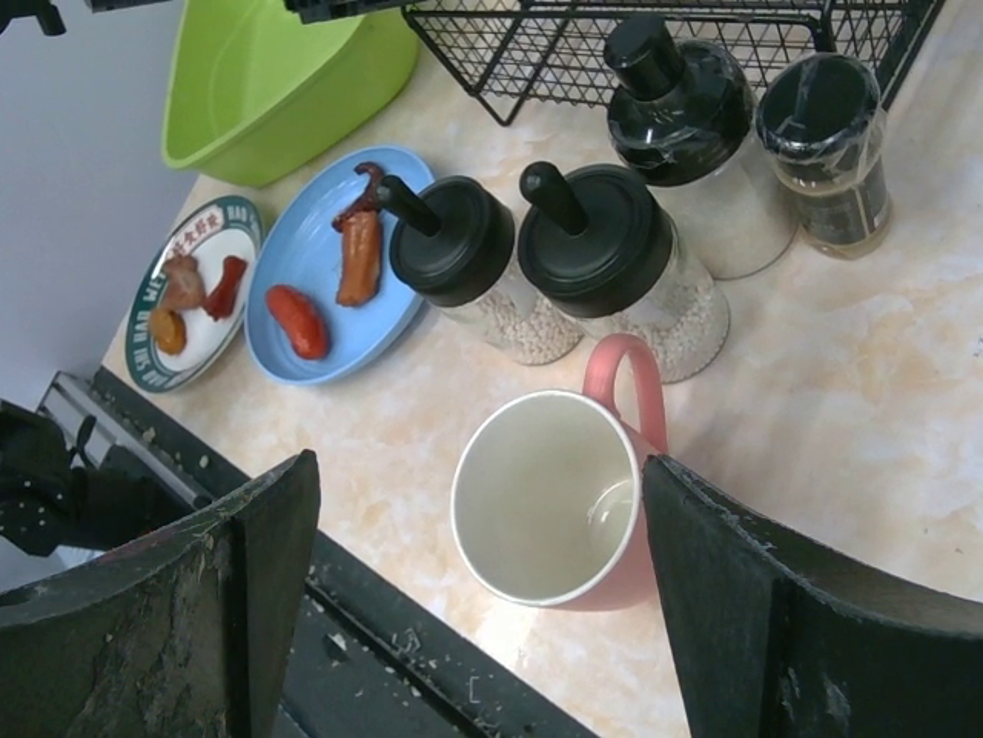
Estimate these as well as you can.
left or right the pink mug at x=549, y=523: right
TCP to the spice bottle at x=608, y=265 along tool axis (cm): 12
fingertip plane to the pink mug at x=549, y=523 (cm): 6
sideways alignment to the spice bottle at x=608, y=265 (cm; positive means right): 5
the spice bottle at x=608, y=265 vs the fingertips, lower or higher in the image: higher
